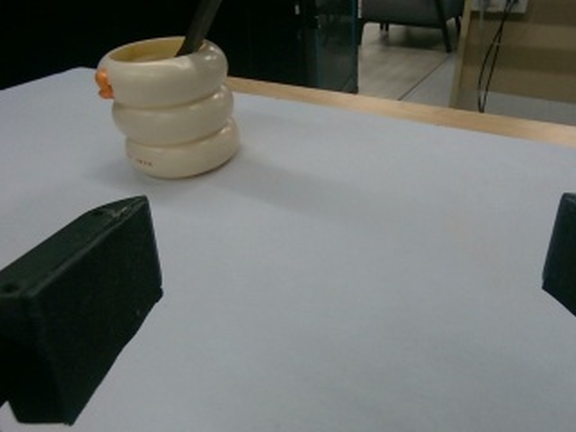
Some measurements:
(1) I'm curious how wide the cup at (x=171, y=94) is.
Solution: 0.094 metres
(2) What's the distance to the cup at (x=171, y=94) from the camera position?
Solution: 0.298 metres
